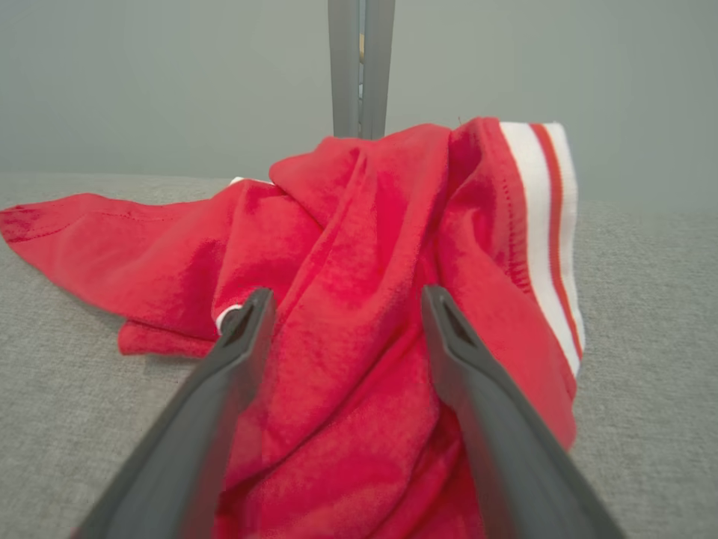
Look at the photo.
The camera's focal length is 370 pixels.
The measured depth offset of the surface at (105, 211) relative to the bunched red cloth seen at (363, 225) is 79 mm.
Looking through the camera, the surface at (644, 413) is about 157 mm away.
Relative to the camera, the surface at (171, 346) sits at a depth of 157 mm.
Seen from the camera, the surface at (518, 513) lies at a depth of 57 mm.
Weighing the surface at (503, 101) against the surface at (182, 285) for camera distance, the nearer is the surface at (182, 285).
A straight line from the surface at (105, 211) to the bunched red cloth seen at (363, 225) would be 175 mm long.
